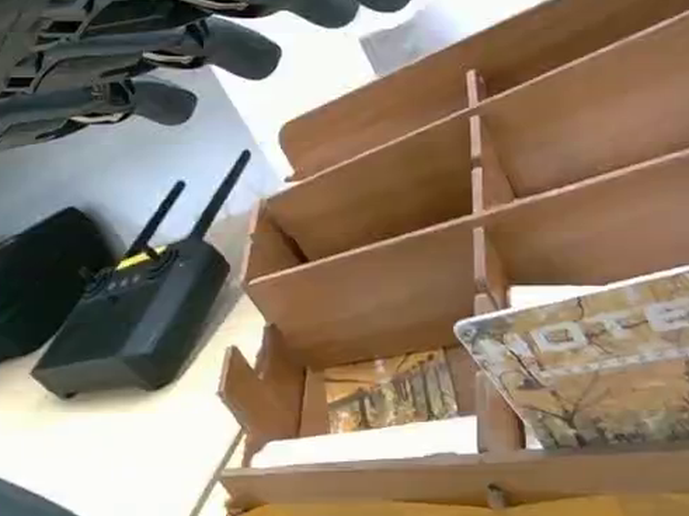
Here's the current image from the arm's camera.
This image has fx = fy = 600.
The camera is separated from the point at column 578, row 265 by 197 mm.
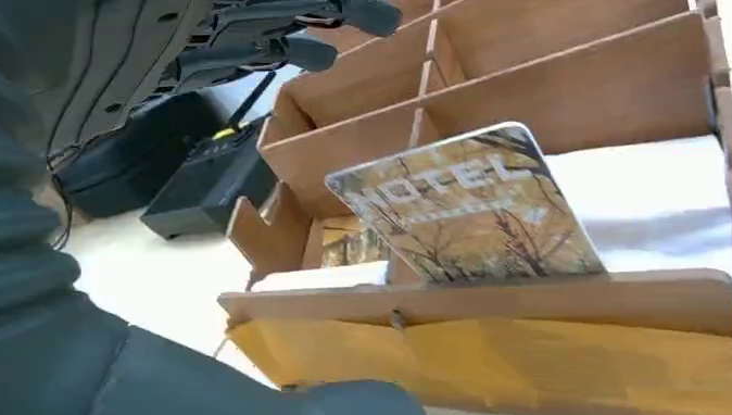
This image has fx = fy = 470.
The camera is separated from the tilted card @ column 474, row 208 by 101 mm.
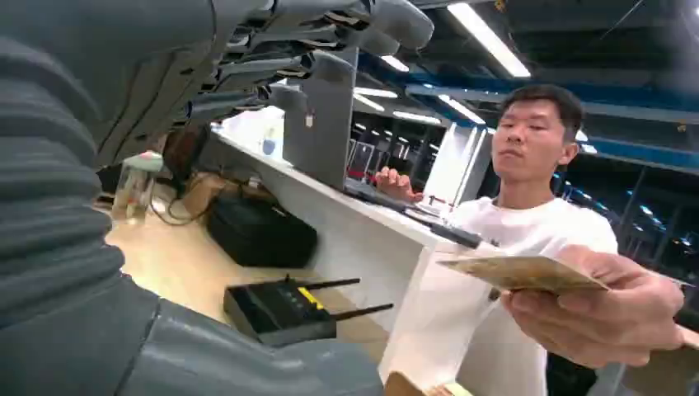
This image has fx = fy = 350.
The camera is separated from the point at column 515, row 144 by 720 mm.
